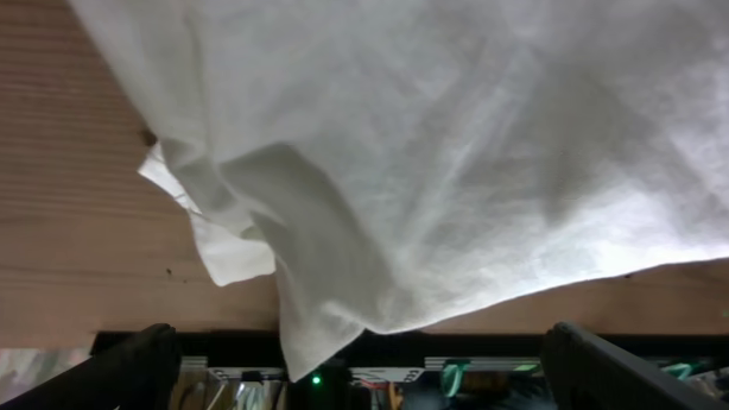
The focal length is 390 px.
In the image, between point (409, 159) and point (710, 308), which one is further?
point (710, 308)

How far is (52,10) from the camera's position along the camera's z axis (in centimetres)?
10.1

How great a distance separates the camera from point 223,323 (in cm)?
32.5

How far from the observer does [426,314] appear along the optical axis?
118mm

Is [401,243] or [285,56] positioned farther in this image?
[401,243]

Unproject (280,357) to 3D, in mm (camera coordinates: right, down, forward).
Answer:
(-77, 140, 354)

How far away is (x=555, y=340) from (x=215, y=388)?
35.1 cm

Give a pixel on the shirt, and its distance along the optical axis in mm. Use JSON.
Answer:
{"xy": [456, 146], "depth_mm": 94}

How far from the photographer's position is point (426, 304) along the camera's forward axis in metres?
0.116

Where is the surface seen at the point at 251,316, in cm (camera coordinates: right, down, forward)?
(-9.2, 9.0, 31.1)

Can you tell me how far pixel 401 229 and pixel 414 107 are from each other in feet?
0.109

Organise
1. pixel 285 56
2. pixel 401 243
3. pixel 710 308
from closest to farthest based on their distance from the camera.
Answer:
pixel 285 56 → pixel 401 243 → pixel 710 308

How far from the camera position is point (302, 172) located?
0.098 meters

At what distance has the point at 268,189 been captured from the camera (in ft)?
0.330

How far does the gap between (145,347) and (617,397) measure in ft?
0.307

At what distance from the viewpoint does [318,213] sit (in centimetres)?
10.5

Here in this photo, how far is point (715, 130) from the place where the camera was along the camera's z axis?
0.297 ft

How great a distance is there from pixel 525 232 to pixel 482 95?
1.53 inches
